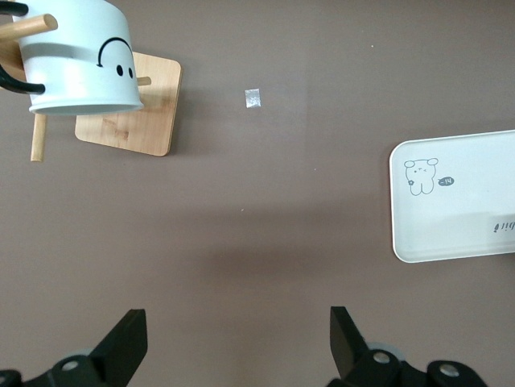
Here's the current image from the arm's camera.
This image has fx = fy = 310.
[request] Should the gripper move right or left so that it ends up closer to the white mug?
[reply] Left
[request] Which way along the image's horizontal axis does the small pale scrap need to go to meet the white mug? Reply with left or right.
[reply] Left
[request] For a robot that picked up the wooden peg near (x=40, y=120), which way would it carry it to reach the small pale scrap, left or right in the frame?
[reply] Right
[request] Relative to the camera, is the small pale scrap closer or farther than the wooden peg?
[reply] Farther
